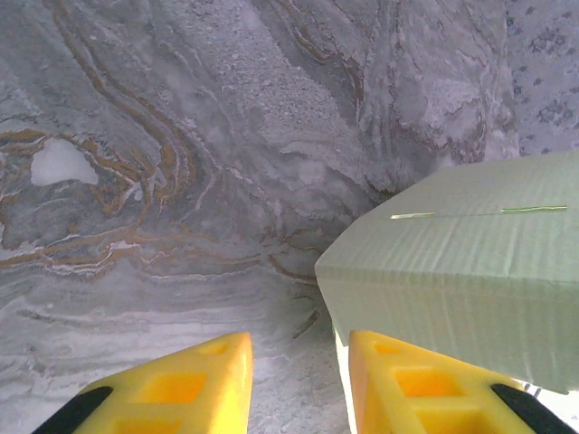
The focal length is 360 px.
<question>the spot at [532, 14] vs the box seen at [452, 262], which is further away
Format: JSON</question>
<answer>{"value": "spot at [532, 14]"}</answer>
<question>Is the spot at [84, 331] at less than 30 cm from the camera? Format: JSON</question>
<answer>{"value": true}</answer>
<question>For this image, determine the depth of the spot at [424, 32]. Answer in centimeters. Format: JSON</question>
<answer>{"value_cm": 33.8}</answer>
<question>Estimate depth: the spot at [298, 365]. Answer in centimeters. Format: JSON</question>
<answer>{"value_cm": 20.5}</answer>
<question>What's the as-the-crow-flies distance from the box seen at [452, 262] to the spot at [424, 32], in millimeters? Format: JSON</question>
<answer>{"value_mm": 285}</answer>
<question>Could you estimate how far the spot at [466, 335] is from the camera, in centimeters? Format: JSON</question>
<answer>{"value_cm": 13.9}</answer>
